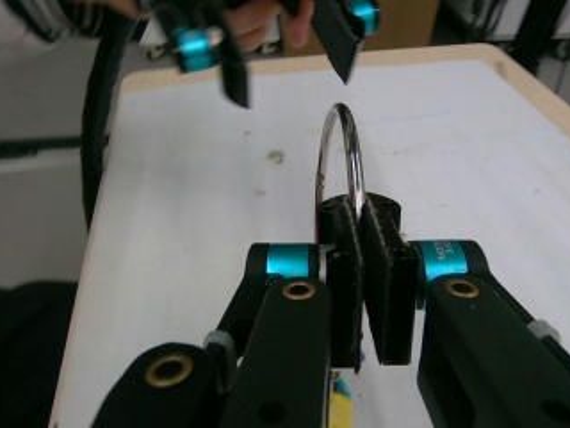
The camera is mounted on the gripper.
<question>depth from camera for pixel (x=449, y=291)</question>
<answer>6.9 cm</answer>
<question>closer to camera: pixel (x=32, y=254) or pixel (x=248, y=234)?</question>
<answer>pixel (x=248, y=234)</answer>
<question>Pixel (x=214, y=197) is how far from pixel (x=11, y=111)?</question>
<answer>177.3 cm</answer>
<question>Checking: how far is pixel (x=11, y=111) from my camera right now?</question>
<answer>171.1 cm</answer>
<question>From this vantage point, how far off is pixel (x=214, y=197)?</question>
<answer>36.8 cm</answer>
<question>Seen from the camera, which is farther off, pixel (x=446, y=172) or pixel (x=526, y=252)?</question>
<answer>pixel (x=446, y=172)</answer>
